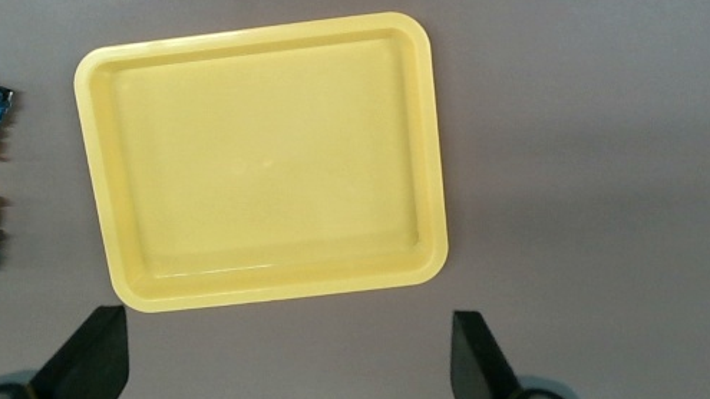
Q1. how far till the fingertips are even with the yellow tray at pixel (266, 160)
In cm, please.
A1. Approx. 39.1cm.

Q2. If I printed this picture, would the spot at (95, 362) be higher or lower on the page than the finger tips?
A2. Lower.

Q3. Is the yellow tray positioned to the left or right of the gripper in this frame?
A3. Left.

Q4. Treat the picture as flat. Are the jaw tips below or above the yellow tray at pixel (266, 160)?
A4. Below.

